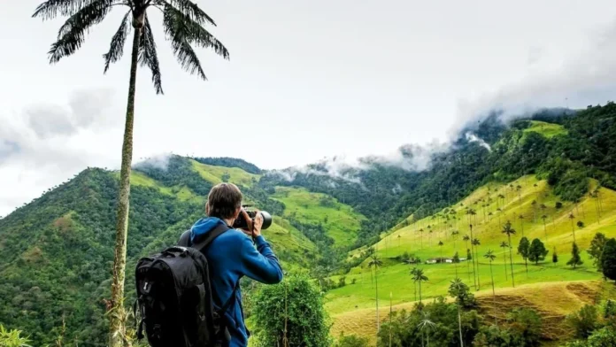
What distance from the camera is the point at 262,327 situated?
28484 millimetres

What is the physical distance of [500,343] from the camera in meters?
49.1

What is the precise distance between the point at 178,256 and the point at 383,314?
72.2 m

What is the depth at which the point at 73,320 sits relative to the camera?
61625mm

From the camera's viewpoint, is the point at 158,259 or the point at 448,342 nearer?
the point at 158,259

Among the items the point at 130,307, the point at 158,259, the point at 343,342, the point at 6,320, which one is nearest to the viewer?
the point at 158,259

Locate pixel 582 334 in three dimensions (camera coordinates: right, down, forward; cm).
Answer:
(3157, 1845, 4950)

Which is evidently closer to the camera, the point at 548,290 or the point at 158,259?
the point at 158,259

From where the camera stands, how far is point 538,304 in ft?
200

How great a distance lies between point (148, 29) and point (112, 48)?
107 centimetres

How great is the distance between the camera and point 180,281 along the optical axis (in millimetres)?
2430

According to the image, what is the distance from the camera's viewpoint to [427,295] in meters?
76.5

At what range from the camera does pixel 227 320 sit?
2783 millimetres

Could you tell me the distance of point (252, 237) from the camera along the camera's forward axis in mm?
3275

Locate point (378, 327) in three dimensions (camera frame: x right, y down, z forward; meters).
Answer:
(10.49, 23.03, 64.25)

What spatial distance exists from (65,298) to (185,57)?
71.3 meters

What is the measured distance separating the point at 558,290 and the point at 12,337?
238ft

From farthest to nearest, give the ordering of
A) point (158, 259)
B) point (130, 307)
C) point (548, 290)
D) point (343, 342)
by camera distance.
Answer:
point (548, 290)
point (343, 342)
point (130, 307)
point (158, 259)

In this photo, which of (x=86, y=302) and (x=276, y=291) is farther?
(x=86, y=302)

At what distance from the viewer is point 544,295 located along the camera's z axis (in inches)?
2474

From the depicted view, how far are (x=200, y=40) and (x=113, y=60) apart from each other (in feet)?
7.86

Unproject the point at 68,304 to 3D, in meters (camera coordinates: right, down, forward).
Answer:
(-36.49, 19.90, 65.69)

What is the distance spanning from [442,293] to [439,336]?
26.4m
